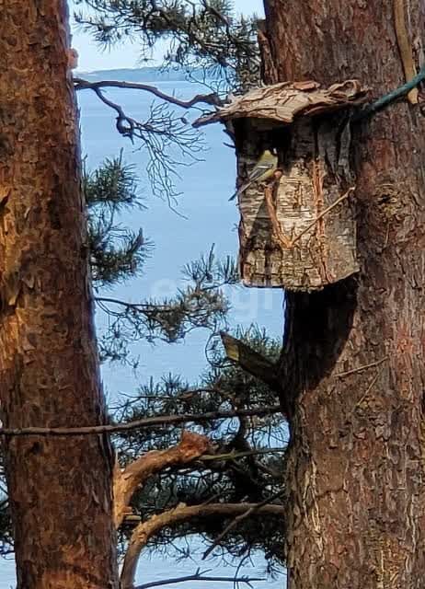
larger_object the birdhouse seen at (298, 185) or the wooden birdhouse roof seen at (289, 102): The birdhouse.
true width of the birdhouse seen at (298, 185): 22 cm.
